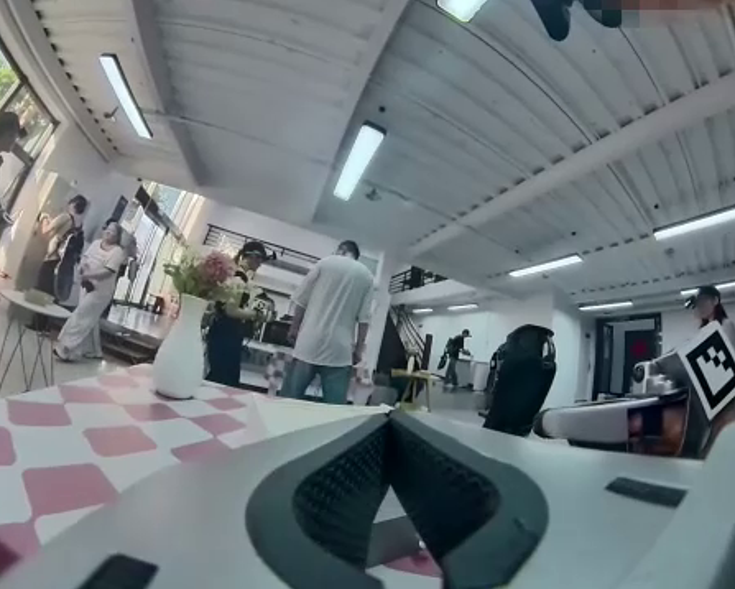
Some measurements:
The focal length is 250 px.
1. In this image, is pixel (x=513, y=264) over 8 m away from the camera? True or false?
False
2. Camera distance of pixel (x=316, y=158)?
2.72 m
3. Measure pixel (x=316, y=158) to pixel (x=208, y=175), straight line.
2.11 m
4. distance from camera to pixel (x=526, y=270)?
3.45 m
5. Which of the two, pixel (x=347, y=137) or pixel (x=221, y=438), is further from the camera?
Pixel (x=347, y=137)
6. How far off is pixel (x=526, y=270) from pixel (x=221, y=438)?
4.20 m
